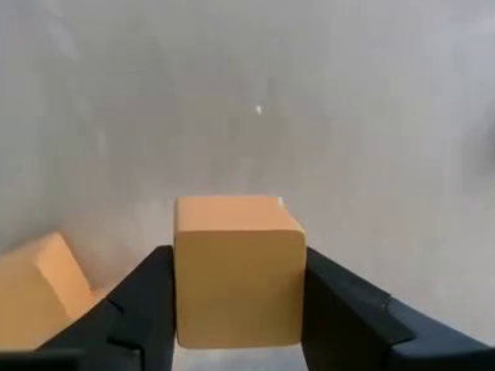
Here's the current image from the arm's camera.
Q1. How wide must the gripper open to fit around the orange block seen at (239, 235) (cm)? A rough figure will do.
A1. 3 cm.

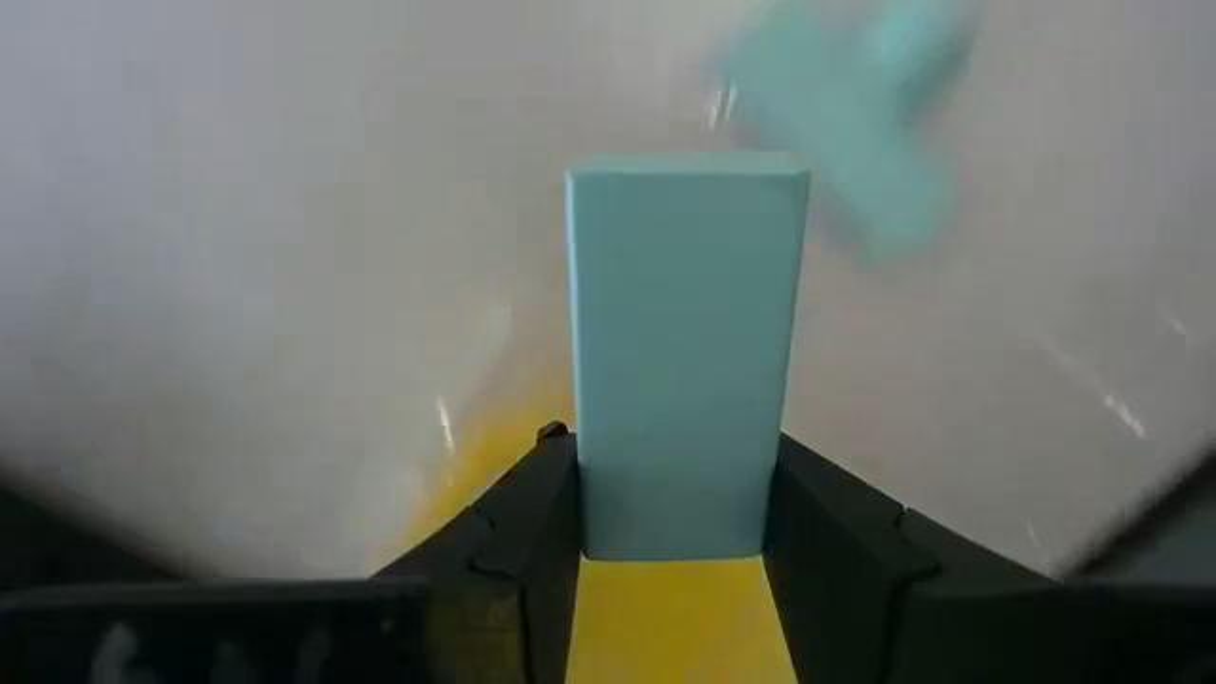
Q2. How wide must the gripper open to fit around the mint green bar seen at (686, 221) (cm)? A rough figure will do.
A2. 3 cm.

